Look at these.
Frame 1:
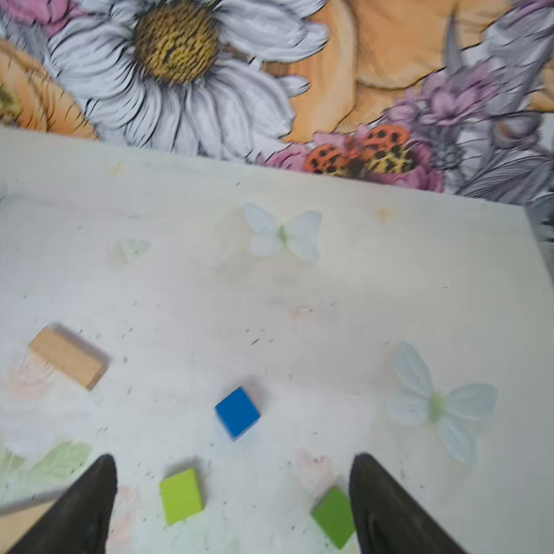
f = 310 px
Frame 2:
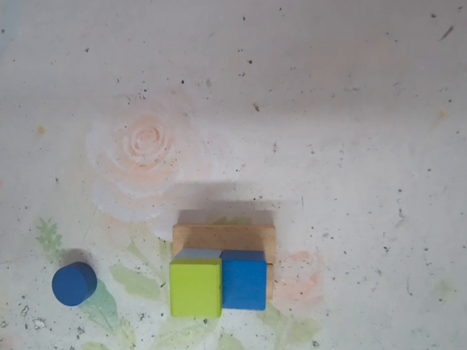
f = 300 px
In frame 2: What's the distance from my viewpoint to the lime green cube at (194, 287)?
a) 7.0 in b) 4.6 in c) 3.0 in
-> a) 7.0 in
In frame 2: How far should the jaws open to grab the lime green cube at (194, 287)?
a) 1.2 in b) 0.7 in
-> a) 1.2 in
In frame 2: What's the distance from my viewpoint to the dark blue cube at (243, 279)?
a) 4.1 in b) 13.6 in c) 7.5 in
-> c) 7.5 in
